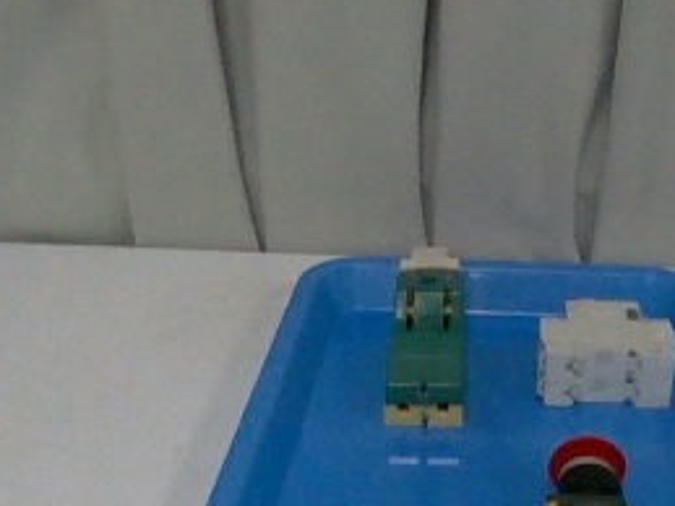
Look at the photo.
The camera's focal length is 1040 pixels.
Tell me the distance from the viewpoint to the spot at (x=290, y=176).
29 in
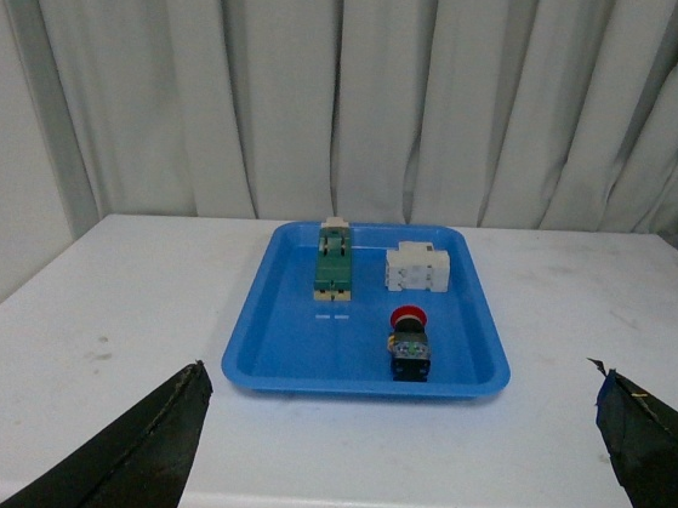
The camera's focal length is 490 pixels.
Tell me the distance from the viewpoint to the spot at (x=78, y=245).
28 in
